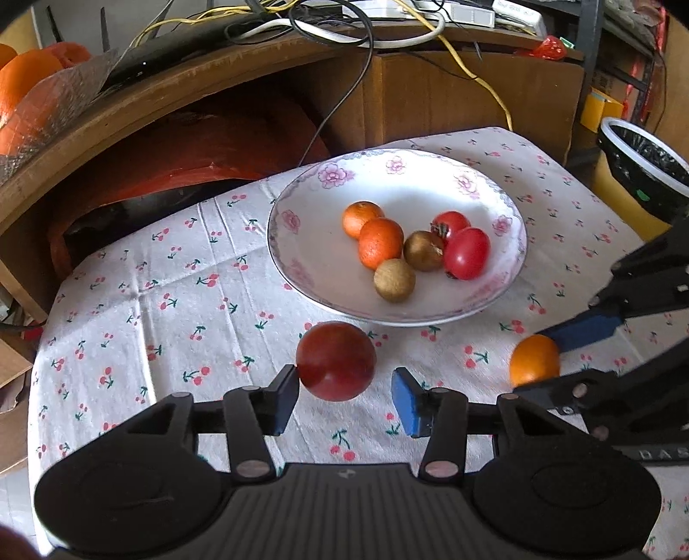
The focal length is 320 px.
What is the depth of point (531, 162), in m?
0.300
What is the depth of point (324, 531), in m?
0.042
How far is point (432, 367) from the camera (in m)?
0.180
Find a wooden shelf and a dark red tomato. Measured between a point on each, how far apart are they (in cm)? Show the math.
Wooden shelf: pixel (172, 85), depth ≈ 16.4 cm
Dark red tomato: pixel (336, 360), depth ≈ 14.3 cm
Gap in the image plane ≈ 21.2 cm
Depth gap = 16.4 - 14.3 = 2.1 cm
Straight-line distance = √(gap in the image plane² + depth gap²) = √(21.2² + 2.1²) = 21.3 cm
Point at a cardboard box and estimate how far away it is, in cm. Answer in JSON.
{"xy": [452, 99], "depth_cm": 30.5}
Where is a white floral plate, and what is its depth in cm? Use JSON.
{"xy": [301, 189], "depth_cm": 24.8}
